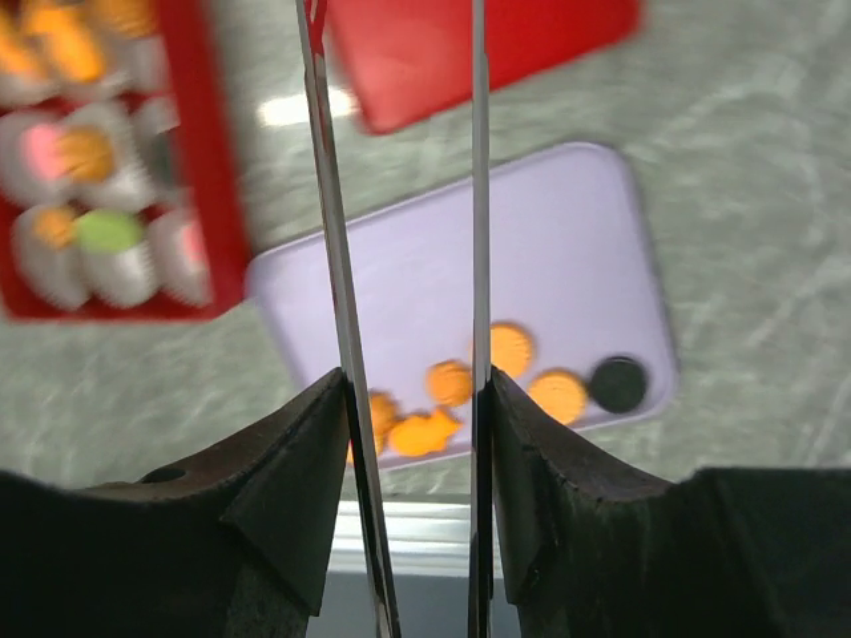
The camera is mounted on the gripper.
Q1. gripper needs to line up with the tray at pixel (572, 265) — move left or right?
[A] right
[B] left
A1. A

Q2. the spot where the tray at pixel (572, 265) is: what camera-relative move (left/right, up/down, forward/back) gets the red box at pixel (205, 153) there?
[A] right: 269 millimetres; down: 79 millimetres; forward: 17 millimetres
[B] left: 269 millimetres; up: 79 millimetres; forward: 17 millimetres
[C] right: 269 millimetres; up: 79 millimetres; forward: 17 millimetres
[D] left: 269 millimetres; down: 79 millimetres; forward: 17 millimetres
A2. A

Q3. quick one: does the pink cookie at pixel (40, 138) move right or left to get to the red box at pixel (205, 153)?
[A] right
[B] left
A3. A

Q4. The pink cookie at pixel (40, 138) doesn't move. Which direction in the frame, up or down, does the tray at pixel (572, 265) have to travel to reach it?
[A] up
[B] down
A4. A

